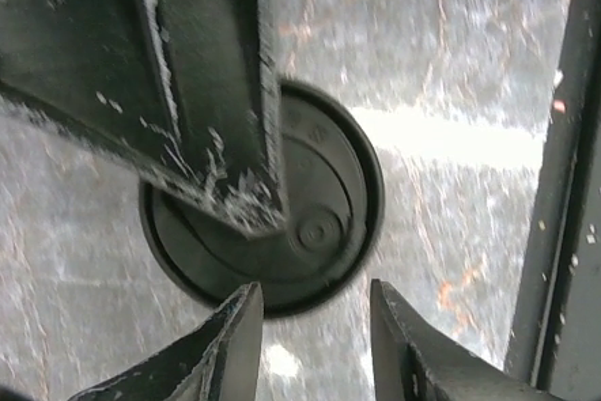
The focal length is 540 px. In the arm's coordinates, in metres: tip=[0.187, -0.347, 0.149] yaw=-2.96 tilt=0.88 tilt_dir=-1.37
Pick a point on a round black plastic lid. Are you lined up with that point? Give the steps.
Round black plastic lid: at (302, 264)
Where the gripper would land, going straight down: (318, 285)
Error right in the picture ~ -0.006 m
Error up in the picture ~ 0.007 m
Picture right, in the arm's axes = (cos(yaw), sin(yaw)) = (cos(-2.96), sin(-2.96)) = (-0.984, -0.181)
Picture up, in the arm's axes = (-sin(yaw), cos(yaw)) = (0.181, -0.984)
Move = error right * picture right + error up * picture up = -0.006 * (-0.984, -0.181) + 0.007 * (0.181, -0.984) = (0.007, -0.006) m
Goal = tip + move = (0.187, -0.347) + (0.007, -0.006) = (0.194, -0.353) m
Length of the move = sqrt(0.007**2 + (-0.006)**2) = 0.009 m
Lined up (within 0.02 m)? 0.009 < 0.02, so yes
